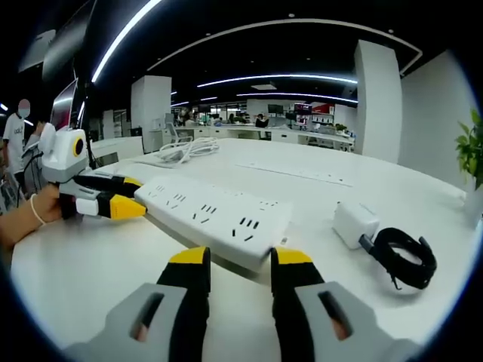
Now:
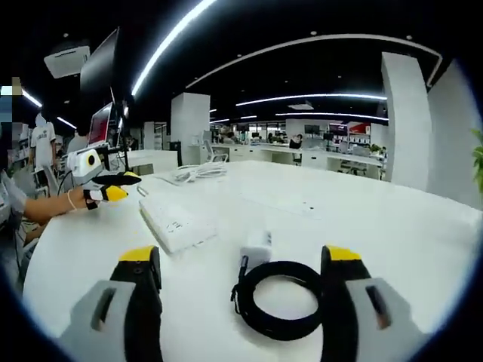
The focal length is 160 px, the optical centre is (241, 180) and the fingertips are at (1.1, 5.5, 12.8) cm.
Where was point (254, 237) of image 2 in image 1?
[360, 213]
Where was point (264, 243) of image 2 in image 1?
[375, 218]
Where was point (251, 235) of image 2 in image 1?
[355, 212]
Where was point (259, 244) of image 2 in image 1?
[373, 219]
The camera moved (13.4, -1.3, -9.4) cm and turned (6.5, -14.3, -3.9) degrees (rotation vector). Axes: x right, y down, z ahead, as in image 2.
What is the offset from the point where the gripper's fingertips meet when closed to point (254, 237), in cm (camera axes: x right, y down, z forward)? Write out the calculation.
Same point in image 1: (360, 213)
Lens distortion: too large to triangulate
Depth ≈ 18.6 cm
Right of the camera ≈ 1.6 cm
Down from the camera ≈ 6.9 cm
Offset = (right, down, depth) - fingertips = (1.6, 6.9, 18.6) - (1.1, 5.5, 12.8) = (0.5, 1.4, 5.8) cm
Would closing now pinch that exact spot? no
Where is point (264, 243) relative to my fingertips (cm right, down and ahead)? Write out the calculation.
Same point in image 1: (375, 218)
Lens distortion: too large to triangulate
Depth ≈ 17.2 cm
Right of the camera ≈ 2.7 cm
Down from the camera ≈ 7.3 cm
Offset = (right, down, depth) - fingertips = (2.7, 7.3, 17.2) - (1.1, 5.5, 12.8) = (1.6, 1.8, 4.4) cm
Would closing now pinch that exact spot? no
